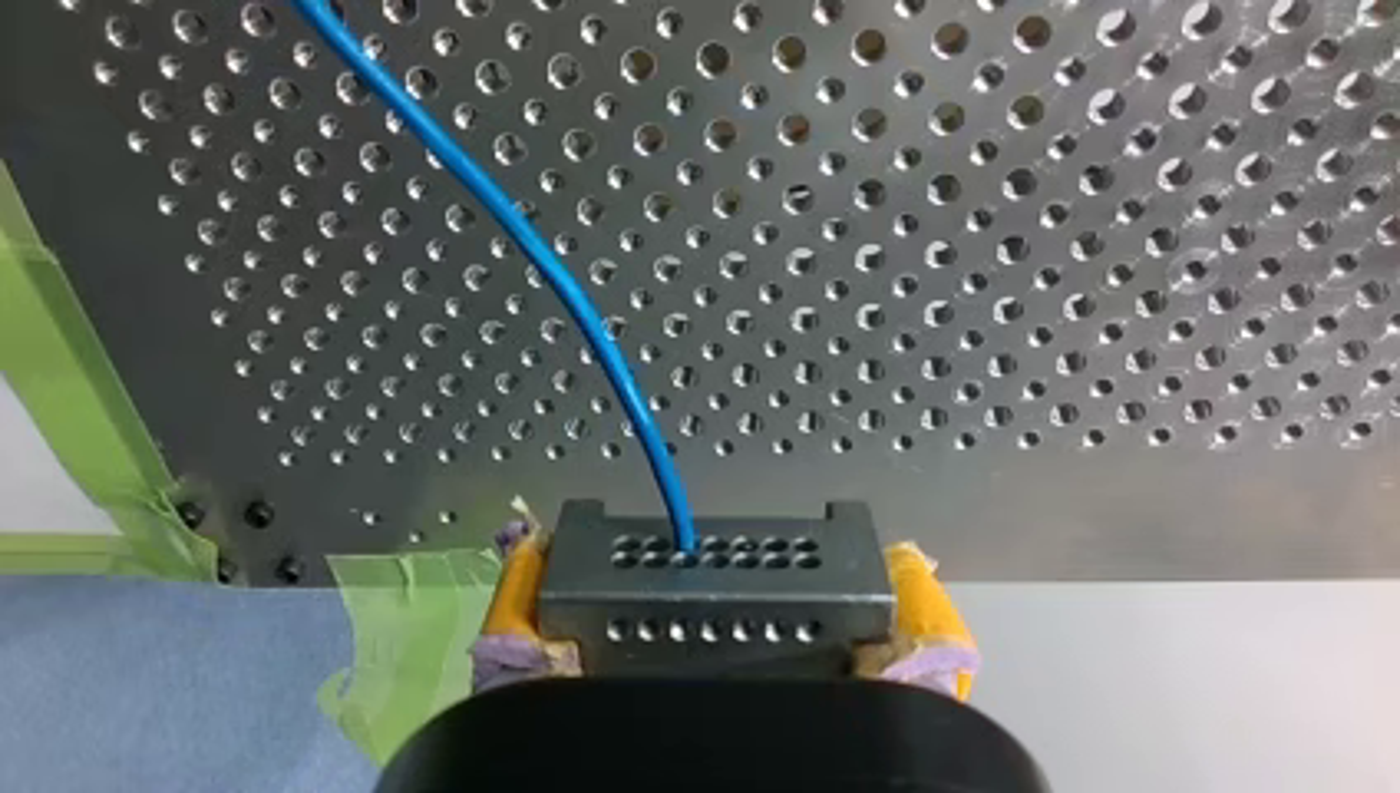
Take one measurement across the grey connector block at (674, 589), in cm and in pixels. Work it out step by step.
True span ≈ 4.3 cm
Edges: (543, 589), (889, 589)
Apparent span = 889 - 543 = 346 px
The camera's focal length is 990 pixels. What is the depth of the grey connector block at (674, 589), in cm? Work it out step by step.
Distance from the camera = focal length × true span / apparent span = 990 × 4.3 / 346 = 12.3 cm
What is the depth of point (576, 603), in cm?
12.4
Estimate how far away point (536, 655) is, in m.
0.122
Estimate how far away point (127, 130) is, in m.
0.289
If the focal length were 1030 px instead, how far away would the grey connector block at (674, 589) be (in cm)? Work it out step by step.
Distance from the camera = focal length × true span / apparent span = 1030 × 4.3 / 346 = 12.8 cm
